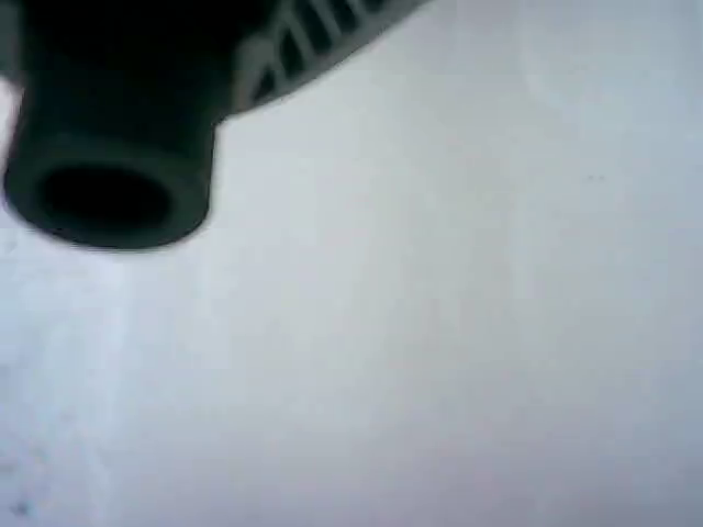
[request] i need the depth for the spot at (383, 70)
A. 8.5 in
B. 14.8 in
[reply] A
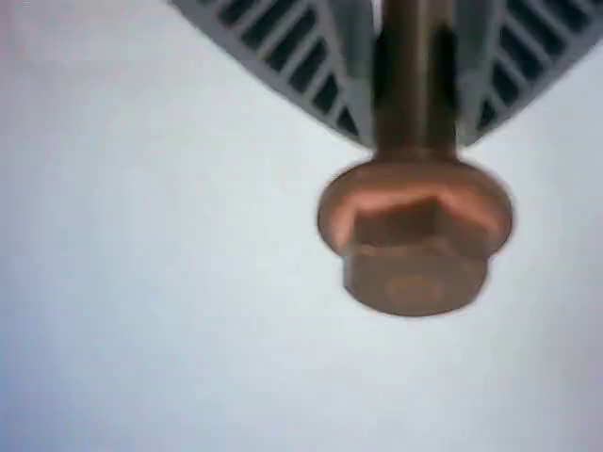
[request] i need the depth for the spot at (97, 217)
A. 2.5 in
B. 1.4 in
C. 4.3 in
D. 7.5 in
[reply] D
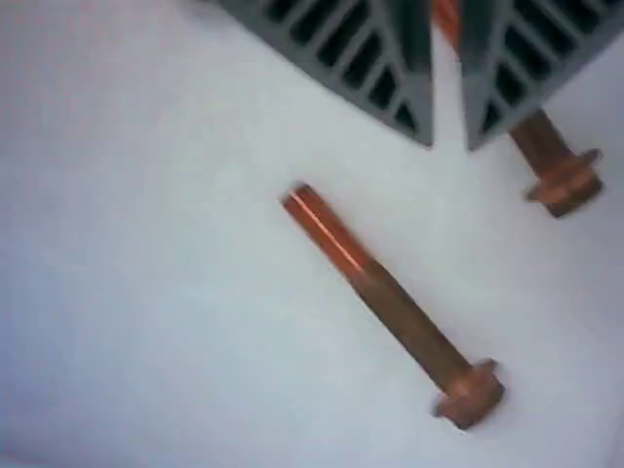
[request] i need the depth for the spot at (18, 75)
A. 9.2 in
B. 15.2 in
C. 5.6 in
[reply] A
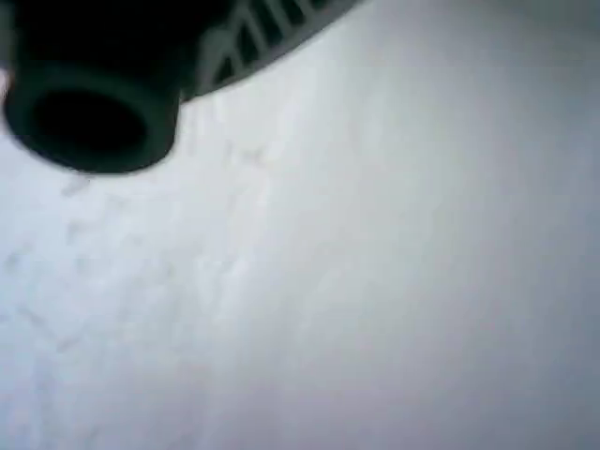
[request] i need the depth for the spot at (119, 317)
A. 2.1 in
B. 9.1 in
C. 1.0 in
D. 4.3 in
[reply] B
